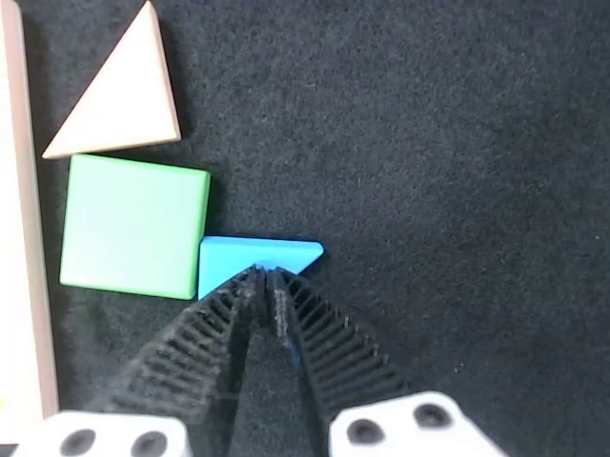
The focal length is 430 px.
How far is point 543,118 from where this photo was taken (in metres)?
0.131

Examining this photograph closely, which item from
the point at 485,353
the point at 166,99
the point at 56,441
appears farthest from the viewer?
the point at 485,353

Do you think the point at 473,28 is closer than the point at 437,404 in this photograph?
No

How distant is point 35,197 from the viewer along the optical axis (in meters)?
0.124

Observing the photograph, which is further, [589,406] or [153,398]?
[589,406]

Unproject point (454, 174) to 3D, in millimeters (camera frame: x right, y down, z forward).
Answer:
(43, -17, 132)

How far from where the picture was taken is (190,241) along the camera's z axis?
0.119 m

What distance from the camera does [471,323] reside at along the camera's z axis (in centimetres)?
13.7

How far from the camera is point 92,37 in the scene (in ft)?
0.402

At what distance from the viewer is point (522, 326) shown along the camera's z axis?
138 mm

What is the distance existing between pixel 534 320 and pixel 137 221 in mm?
125

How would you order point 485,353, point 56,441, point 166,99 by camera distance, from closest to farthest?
point 56,441, point 166,99, point 485,353

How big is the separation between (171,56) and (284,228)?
5.9 centimetres

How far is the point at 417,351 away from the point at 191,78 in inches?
4.27

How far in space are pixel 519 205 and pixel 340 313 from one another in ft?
0.230

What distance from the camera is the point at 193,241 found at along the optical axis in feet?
0.393

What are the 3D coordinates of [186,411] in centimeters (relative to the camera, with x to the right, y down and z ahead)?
(-2.4, 3.4, 8.1)

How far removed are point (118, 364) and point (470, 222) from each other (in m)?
0.117

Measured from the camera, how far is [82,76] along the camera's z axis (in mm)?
123

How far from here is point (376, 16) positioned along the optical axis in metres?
0.126

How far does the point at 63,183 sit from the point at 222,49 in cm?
6.1

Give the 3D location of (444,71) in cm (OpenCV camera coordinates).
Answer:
(3.9, -4.7, 12.8)
